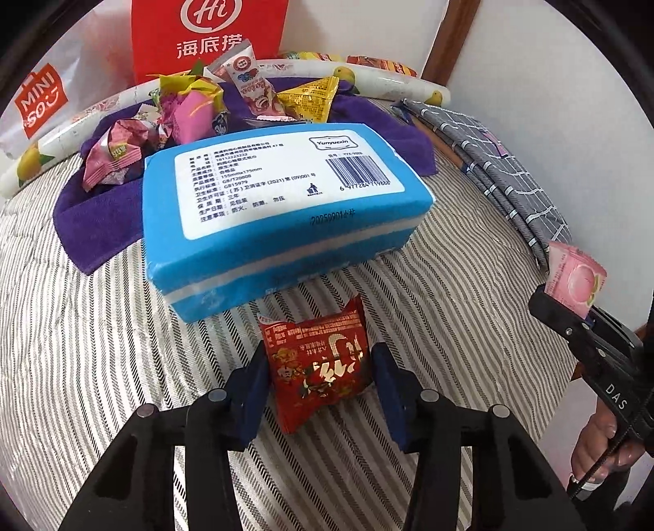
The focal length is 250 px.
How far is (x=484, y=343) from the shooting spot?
159 mm

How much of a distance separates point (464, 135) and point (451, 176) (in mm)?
110

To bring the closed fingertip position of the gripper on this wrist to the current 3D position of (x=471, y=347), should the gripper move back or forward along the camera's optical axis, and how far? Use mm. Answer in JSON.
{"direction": "forward", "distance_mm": 24}

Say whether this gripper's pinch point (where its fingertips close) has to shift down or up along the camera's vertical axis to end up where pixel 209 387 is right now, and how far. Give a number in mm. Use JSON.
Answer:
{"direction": "down", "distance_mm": 18}

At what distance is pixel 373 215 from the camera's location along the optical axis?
12.2cm

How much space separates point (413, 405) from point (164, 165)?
15.6 centimetres

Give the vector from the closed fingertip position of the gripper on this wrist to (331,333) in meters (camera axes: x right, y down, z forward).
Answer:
(0.004, -0.013, -0.022)

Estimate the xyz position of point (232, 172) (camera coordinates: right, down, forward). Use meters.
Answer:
(-0.043, -0.053, 0.106)

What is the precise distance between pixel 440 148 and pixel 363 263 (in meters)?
0.264

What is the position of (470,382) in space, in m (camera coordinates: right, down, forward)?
(0.101, 0.067, 0.141)

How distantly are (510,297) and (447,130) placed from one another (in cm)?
24.1

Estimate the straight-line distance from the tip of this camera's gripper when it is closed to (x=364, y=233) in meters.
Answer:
0.067

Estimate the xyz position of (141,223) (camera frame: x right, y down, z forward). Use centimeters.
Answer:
(-12.6, -4.2, 13.8)

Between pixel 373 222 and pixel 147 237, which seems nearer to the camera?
pixel 147 237

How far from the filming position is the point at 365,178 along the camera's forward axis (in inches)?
4.83

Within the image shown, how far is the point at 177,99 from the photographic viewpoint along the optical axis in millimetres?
128

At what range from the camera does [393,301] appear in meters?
0.157

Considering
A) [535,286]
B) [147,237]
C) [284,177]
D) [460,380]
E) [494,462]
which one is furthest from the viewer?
[535,286]

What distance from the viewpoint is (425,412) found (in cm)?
6.9

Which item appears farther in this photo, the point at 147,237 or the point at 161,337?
the point at 161,337

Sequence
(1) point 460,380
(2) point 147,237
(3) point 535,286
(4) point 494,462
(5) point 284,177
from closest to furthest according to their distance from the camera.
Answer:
(4) point 494,462 < (2) point 147,237 < (5) point 284,177 < (1) point 460,380 < (3) point 535,286

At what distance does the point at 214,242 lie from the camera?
0.090m

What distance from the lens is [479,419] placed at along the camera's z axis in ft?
0.210

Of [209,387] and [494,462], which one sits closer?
[494,462]

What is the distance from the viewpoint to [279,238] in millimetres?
105

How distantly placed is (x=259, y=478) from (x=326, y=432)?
0.043 metres

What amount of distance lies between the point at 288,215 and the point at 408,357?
0.350 feet
